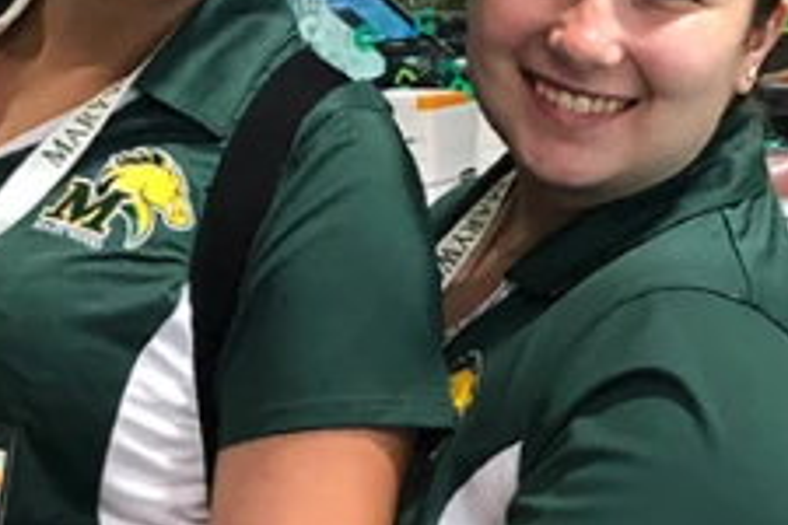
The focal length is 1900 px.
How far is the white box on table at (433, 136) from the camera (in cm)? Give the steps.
Edges: (395, 88), (441, 192)
Actual size ≈ 25.2 cm
Size in the image = √((441 − 395)² + (192 − 88)²) = 114 px
Depth = focal length × actual size ÷ size in the image = 1900 × 25.2 ÷ 114 = 420.0 cm
